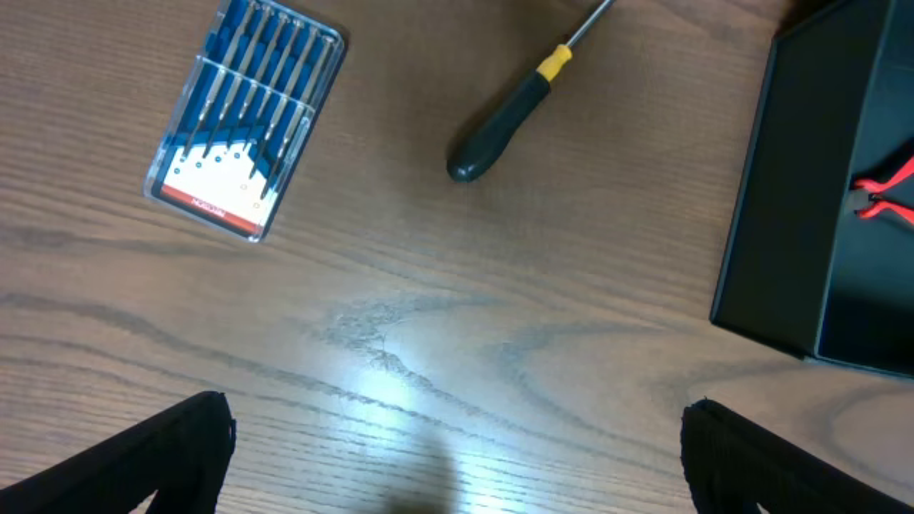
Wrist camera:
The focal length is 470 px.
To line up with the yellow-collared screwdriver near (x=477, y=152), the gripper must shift right.
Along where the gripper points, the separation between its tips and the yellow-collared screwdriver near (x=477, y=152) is 19 centimeters.
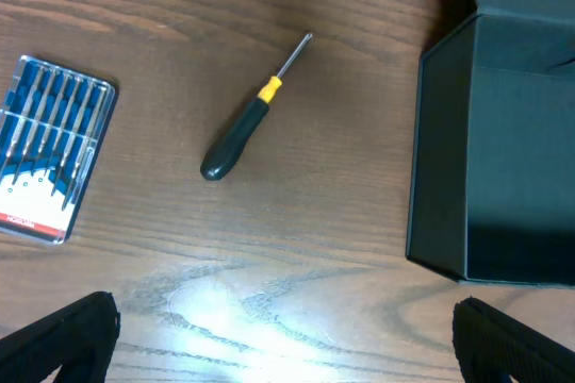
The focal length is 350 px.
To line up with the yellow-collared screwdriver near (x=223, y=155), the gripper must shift left.
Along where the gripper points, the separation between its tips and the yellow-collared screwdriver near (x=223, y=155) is 18 centimeters.
